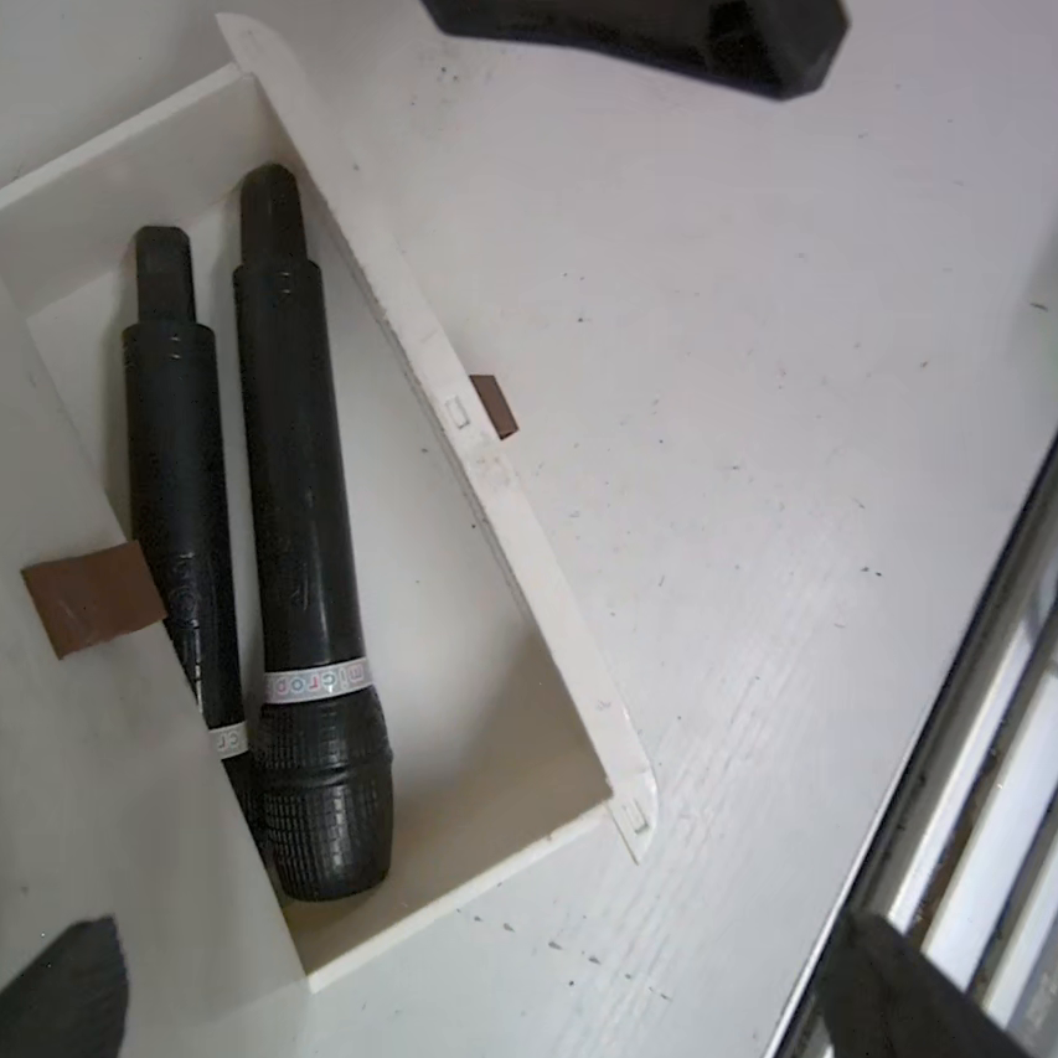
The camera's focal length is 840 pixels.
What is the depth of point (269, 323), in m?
0.291
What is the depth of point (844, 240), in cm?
33.6
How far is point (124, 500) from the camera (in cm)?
32.1
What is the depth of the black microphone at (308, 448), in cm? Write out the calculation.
Real size ≈ 22.8 cm
Endpoints: (298, 190), (328, 899)
Apparent size = √((328 - 298)² + (899 - 190)²) = 710 px
Distance from the camera = focal length × real size / apparent size = 840 × 22.8 / 710 = 27.0 cm
